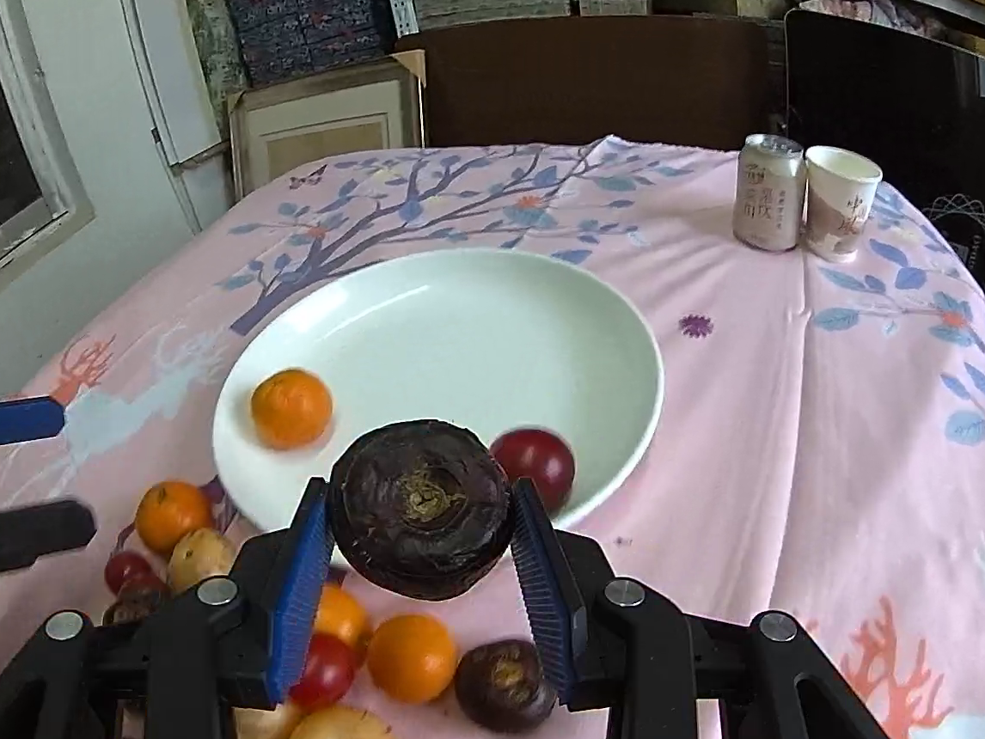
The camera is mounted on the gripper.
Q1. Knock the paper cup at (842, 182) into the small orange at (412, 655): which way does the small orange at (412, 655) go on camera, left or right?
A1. left

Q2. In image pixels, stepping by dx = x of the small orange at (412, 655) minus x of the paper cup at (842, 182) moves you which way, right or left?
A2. left

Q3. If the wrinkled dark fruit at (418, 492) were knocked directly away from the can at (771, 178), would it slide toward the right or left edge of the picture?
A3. left

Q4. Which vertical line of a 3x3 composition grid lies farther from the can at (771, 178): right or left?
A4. left

